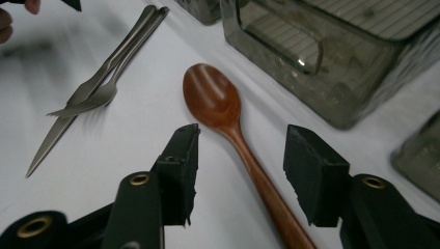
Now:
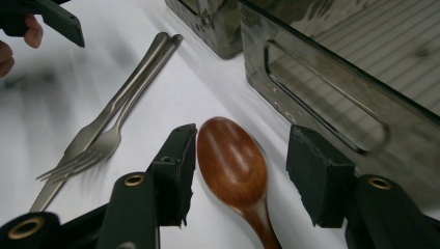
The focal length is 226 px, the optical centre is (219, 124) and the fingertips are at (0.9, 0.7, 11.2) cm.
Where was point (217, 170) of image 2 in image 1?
[200, 105]
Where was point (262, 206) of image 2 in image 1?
[236, 125]
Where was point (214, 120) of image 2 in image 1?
[197, 67]
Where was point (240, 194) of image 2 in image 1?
[219, 120]
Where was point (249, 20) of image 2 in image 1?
out of view
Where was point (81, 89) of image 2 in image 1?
[77, 54]
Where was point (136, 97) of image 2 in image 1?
[129, 56]
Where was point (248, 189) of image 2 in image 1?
[225, 116]
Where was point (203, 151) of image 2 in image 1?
[188, 91]
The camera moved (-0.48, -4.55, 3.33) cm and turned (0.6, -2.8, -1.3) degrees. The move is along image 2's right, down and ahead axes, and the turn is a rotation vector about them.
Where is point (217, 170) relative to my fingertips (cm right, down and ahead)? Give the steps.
Match in image 1: (200, 105)
Lens distortion: small
Without the rotation = (200, 105) rotated by (-0.6, 2.8, 1.3) degrees = (212, 107)
Shift in y = 107 - 170 = -63 px
Pixels from centre = 107 - 124 = -17 px
Depth = (focal length * move down - pixels from centre * move ahead) / shift = (226 * (-4.55) - (-17) * 3.33) / (-63) = (-1028.3 - (-56.61)) / (-63) = -971.69 / (-63) = 15.4 cm
Right of the camera = (x - centre x) * depth / focal length = (217 - 219) * 15.4 / 226 = -0.1 cm
Down from the camera = (y - centre y) * depth / focal length = (170 - 124) * 15.4 / 226 = 3.1 cm
Offset = (right, down, depth) - fingertips = (-0.1, 3.1, 15.4) - (0.9, 0.7, 11.2) = (-1.0, 2.4, 4.2) cm
Between the fingers? no
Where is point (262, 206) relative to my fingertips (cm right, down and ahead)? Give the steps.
Match in image 1: (236, 125)
Lens distortion: small
Without the rotation = (236, 125) rotated by (-0.6, 2.8, 1.3) degrees = (247, 128)
Shift in y = 128 - 206 = -78 px
Pixels from centre = 128 - 124 = 4 px
Depth = (focal length * move down - pixels from centre * move ahead) / shift = (226 * (-4.55) - 4 * 3.33) / (-78) = (-1028.3 - 13.32) / (-78) = -1041.62 / (-78) = 13.4 cm
Right of the camera = (x - centre x) * depth / focal length = (262 - 219) * 13.4 / 226 = 2.5 cm
Down from the camera = (y - centre y) * depth / focal length = (206 - 124) * 13.4 / 226 = 4.9 cm
Offset = (right, down, depth) - fingertips = (2.5, 4.9, 13.4) - (0.9, 0.7, 11.2) = (1.6, 4.2, 2.2) cm
Between the fingers? no
